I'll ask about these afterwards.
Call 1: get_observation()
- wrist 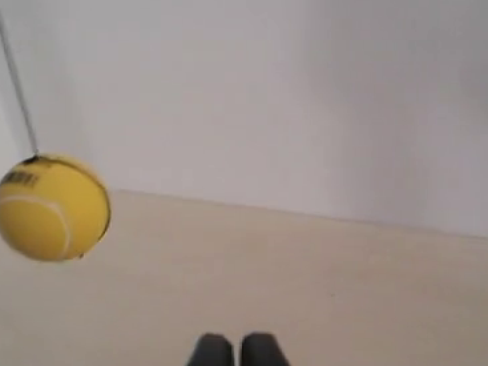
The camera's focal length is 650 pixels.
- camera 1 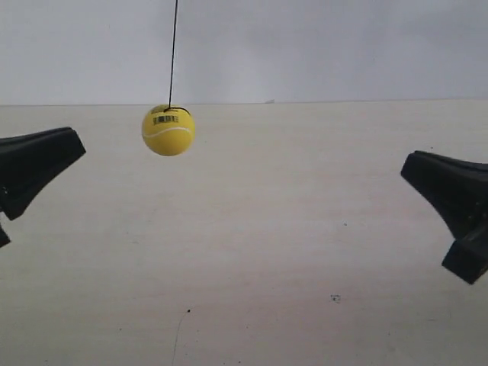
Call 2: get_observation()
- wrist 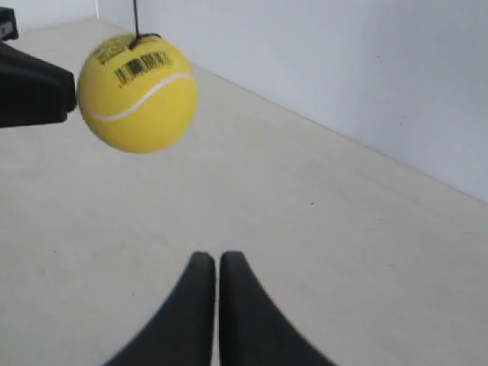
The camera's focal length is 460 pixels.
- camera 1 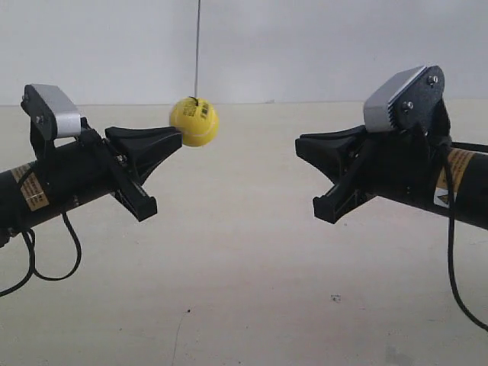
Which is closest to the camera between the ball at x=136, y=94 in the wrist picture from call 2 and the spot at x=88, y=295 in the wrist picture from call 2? Closer: the ball at x=136, y=94 in the wrist picture from call 2
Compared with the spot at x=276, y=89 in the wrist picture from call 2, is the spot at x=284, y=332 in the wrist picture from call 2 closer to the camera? yes
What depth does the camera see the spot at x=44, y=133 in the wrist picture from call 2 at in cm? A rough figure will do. I'd say 55 centimeters.
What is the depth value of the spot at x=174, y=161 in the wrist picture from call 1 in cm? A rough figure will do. 83 centimeters.
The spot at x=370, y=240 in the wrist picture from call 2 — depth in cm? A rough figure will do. Maybe 43 centimeters.
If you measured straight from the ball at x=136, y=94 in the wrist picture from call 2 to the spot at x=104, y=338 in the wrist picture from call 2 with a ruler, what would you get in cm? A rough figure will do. That's roughly 23 centimeters.
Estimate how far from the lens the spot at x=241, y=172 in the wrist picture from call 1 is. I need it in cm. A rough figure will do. I'd say 78 centimeters.
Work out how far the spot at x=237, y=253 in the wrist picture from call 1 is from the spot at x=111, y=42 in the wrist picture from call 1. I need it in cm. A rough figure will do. Roughly 30 centimeters in a straight line.
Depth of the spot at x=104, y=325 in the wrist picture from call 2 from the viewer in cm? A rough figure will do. It's about 33 centimeters away.
